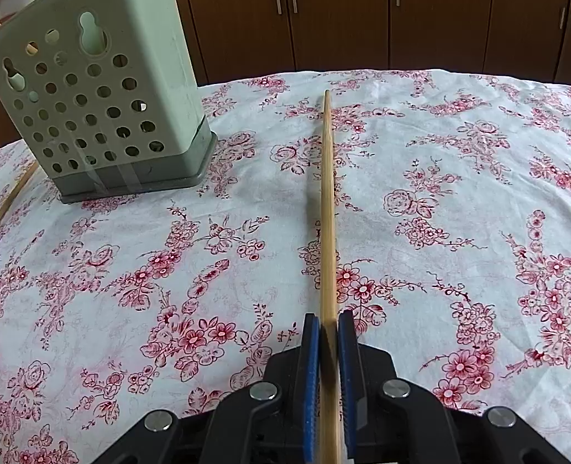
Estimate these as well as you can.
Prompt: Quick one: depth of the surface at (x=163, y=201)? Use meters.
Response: Approximately 0.196 m.

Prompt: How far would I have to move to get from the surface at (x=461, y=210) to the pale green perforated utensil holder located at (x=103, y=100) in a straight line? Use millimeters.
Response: I'd say 199 mm.

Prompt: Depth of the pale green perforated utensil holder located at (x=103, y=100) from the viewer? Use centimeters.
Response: Approximately 15.8 cm.

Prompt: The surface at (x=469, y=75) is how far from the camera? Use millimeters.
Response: 263 mm, roughly.

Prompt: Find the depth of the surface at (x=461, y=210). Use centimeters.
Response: Depth: 15.7 cm.

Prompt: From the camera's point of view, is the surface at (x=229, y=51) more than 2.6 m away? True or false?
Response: false

